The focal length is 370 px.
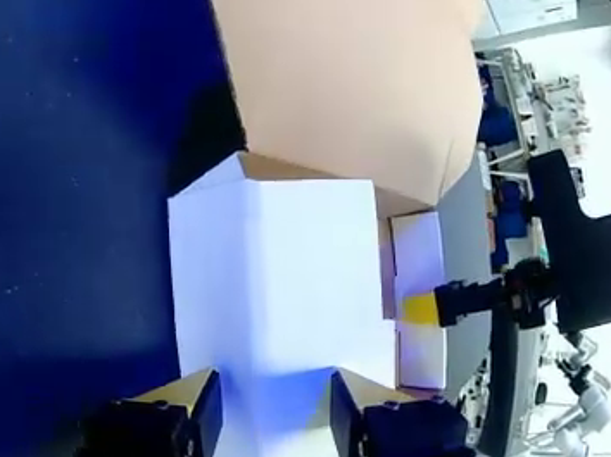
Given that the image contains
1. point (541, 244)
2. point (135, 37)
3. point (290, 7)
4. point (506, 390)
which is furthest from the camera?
point (541, 244)

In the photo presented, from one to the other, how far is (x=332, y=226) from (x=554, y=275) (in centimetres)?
15.0

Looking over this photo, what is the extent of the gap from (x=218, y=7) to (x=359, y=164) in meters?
0.10

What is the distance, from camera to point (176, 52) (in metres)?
0.14

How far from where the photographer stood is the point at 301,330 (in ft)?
0.36

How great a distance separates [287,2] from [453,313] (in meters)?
0.21

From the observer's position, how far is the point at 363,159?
158 millimetres

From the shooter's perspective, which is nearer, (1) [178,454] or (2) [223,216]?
(1) [178,454]

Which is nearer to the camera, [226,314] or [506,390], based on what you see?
[226,314]

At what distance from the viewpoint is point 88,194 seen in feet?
0.35

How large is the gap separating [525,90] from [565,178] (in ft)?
15.18

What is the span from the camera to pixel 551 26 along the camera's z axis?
3189 mm

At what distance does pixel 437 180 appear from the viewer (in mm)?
233

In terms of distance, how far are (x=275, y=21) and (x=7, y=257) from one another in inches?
4.17

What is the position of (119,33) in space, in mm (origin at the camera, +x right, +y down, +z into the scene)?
(-72, -79, 117)

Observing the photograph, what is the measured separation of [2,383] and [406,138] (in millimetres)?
203

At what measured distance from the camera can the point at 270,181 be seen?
0.11 m

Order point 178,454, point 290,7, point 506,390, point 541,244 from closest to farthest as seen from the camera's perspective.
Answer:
point 178,454
point 290,7
point 506,390
point 541,244

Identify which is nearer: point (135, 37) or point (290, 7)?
point (290, 7)

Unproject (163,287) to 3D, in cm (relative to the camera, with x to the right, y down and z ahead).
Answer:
(-5.2, 2.1, 12.5)

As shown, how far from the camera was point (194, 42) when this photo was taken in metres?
0.15

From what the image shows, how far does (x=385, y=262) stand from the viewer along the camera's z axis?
26.1 centimetres

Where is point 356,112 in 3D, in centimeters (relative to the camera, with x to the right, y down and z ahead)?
(2.1, -4.7, 14.1)
